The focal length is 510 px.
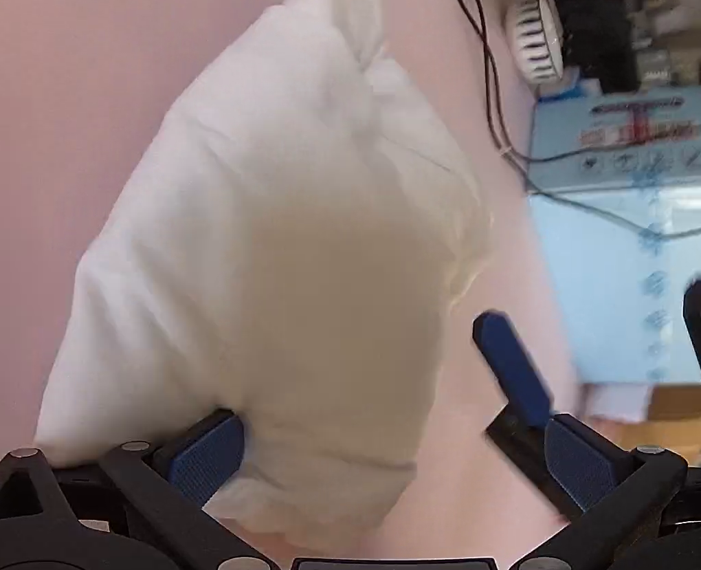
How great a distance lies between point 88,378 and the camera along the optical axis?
0.106m

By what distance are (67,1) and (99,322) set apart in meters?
0.094

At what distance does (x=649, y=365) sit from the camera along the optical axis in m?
0.649

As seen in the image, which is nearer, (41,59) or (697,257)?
(41,59)

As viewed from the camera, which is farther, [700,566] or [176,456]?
[176,456]

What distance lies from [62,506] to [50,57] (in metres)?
0.114

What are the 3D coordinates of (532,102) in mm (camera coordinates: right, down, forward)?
(212, -218, 554)

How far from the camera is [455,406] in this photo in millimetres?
359

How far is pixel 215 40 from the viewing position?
17.2cm

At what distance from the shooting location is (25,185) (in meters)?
0.112

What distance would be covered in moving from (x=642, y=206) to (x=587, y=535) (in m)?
0.485

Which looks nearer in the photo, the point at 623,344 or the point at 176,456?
the point at 176,456

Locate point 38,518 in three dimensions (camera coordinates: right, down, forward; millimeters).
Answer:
(-51, 36, 65)

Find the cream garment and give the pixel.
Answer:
[272, 261]

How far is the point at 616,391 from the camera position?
733 mm

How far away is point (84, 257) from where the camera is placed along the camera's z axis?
0.118m

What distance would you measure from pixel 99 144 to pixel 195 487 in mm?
97

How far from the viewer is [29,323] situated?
113 mm
